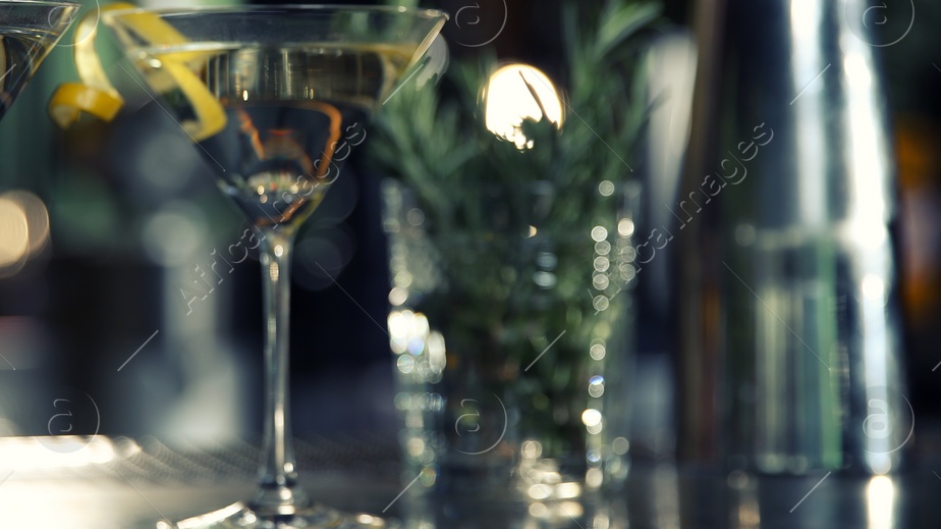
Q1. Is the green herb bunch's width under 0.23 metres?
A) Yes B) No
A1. A

